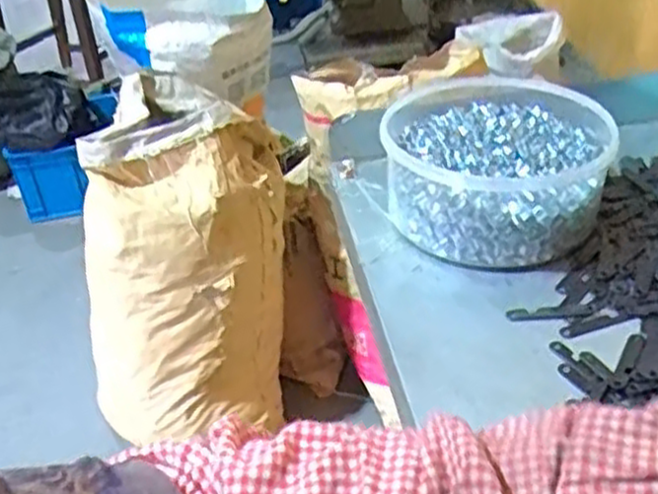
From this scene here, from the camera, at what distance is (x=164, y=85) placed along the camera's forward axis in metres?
1.480

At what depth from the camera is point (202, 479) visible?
286 millimetres

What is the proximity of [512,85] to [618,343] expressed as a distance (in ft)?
0.773

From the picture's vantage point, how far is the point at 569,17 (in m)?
2.712

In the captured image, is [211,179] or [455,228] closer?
[455,228]

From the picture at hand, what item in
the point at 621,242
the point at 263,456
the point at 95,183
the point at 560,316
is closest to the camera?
the point at 263,456

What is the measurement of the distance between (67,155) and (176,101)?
848 mm

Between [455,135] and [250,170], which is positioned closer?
[455,135]

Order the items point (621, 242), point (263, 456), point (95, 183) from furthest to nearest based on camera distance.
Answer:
point (95, 183), point (621, 242), point (263, 456)

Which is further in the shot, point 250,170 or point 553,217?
point 250,170

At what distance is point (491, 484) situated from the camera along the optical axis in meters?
0.256

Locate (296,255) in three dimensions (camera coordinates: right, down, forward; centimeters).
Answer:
(-6.7, 1.8, 163.7)

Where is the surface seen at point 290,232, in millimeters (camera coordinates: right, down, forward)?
(-77, -30, 1588)

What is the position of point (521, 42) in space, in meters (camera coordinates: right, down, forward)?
(0.549, -0.583, 2.261)

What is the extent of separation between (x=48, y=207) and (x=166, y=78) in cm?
92.7

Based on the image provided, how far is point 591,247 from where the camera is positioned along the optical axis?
0.511 meters

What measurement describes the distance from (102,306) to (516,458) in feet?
3.689

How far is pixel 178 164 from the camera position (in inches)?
47.78

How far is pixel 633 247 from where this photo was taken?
0.505m

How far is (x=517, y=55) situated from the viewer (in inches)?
85.92

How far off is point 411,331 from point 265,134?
97.2 centimetres

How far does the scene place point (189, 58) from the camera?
1.513m

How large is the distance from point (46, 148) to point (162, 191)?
1.167 metres
